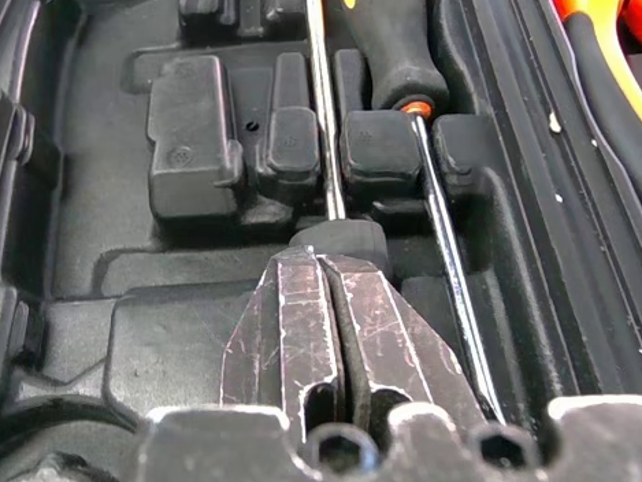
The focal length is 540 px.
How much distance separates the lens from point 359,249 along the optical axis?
0.326 feet

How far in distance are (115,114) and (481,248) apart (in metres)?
0.111

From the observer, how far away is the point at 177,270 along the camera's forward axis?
0.429 ft

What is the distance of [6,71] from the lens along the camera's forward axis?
5.56 inches

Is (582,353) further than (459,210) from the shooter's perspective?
No

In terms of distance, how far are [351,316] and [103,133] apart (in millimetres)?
114

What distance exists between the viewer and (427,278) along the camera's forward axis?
12.3 centimetres

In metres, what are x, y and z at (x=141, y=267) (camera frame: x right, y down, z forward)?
(-0.045, 0.007, 0.131)

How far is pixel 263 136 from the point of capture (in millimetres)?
135

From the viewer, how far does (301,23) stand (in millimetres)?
170

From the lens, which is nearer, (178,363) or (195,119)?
(178,363)

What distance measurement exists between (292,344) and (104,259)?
0.082 metres

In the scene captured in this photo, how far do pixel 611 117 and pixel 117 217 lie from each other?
0.408ft

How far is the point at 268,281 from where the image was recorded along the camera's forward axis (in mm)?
85

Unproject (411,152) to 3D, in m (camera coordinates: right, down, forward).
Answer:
(0.021, -0.021, 0.130)

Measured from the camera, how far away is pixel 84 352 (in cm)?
10.8

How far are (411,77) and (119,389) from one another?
10.1 centimetres

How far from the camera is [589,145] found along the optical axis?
0.413 ft

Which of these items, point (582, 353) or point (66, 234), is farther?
point (66, 234)

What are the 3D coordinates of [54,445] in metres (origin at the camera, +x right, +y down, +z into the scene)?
(-0.053, 0.040, 0.101)

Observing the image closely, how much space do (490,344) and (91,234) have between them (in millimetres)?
101
